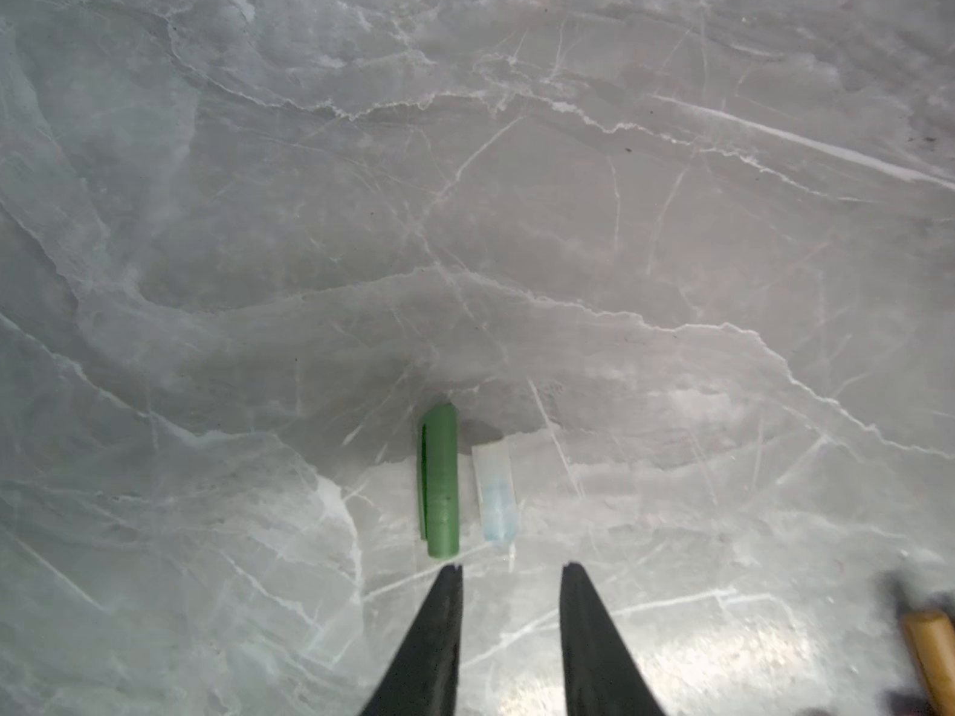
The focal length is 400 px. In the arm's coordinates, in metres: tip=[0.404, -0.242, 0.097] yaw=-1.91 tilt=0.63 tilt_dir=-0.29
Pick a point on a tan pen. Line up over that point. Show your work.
Tan pen: at (929, 631)
Going straight down, the gripper lands at: (515, 522)
Offset right in the picture ≈ 0.157 m
Offset up in the picture ≈ -0.035 m
Picture right, in the arm's axes = (cos(yaw), sin(yaw)) = (cos(-1.91), sin(-1.91)) = (-0.333, -0.943)
Picture up, in the arm's axes = (-sin(yaw), cos(yaw)) = (0.943, -0.333)
Move = offset right * picture right + offset up * picture up = 0.157 * (-0.333, -0.943) + (-0.035) * (0.943, -0.333) = (-0.085, -0.136) m
Target = tip + move = (0.404, -0.242) + (-0.085, -0.136) = (0.319, -0.378) m
Distance to move = sqrt((-0.085)^2 + (-0.136)^2) = 0.160 m
Already lined up (within 0.02 m)? 0.160 >= 0.02, so no
